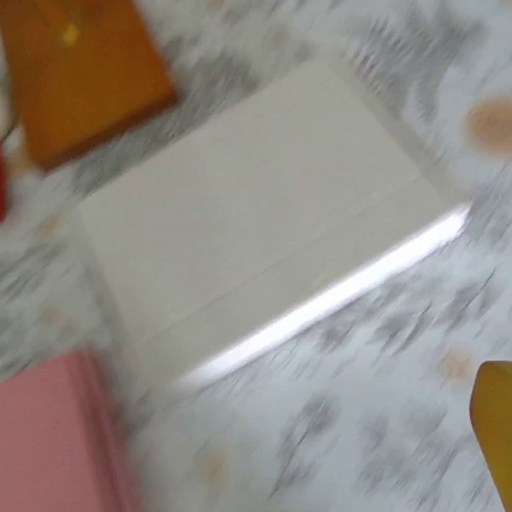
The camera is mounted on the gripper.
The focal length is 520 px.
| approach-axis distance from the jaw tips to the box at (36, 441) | 125 millimetres |
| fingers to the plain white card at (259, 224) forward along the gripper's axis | 183 millimetres |
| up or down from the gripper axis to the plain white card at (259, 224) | down |
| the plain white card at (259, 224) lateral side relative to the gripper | right |
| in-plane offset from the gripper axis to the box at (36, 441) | 94 millimetres left, 164 millimetres down |
